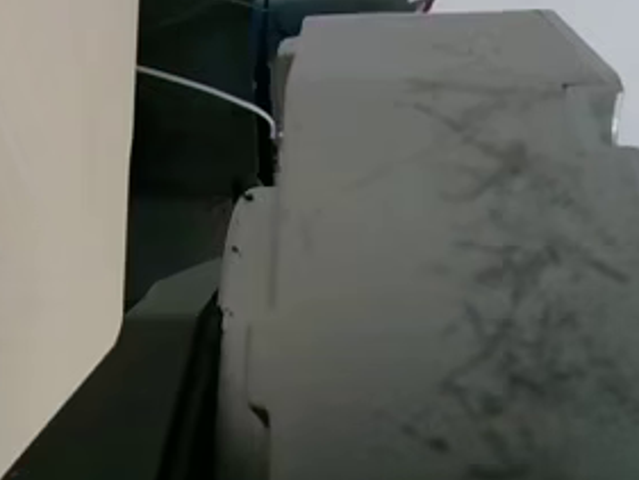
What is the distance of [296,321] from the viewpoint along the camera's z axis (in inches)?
2.62

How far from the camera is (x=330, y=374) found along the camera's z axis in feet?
0.211

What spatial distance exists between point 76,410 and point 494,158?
38 millimetres

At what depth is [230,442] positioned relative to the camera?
6.9 cm

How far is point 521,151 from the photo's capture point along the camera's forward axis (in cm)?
7.4

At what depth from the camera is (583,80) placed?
0.080 m

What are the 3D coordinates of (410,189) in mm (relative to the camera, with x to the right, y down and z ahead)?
(7, -4, 72)

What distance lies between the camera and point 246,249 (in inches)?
2.97

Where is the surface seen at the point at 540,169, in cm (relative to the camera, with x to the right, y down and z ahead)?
(1.8, -0.6, 7.2)

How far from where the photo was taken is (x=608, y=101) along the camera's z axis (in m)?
0.078

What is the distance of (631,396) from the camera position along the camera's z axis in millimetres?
63

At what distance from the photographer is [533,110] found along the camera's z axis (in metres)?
0.076

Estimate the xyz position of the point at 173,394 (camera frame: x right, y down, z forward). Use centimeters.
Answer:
(-1.1, 1.1, 6.7)
